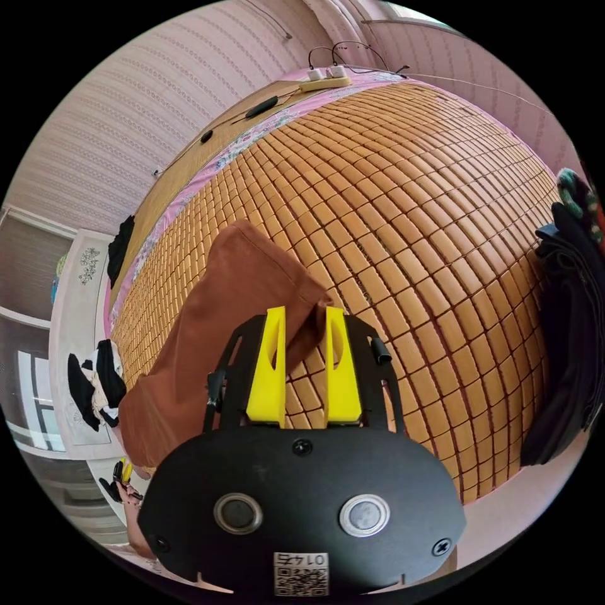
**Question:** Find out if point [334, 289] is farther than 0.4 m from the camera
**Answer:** No.

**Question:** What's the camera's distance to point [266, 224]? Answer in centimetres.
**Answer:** 24.4 cm.

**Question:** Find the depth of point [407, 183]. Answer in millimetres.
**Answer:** 165 mm.

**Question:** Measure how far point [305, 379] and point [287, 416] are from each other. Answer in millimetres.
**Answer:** 54 mm.

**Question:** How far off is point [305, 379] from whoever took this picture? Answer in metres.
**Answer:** 0.181 m.

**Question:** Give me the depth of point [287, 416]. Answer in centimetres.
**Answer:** 18.3 cm.

